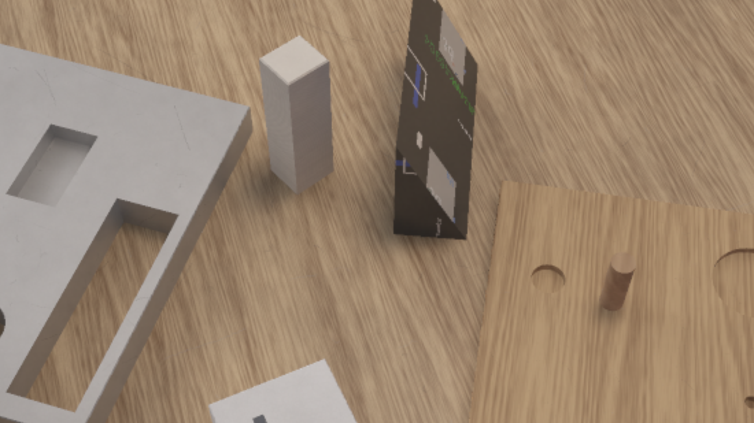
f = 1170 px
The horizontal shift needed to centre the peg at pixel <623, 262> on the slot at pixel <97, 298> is 240 millimetres.
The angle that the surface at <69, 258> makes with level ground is 0°.
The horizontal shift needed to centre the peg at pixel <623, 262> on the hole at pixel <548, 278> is 32 millimetres.
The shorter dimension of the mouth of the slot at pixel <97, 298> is 33 millimetres.
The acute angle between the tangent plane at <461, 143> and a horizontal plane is 62°.
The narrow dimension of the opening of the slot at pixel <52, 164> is 26 millimetres.
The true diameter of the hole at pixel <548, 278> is 17 millimetres.
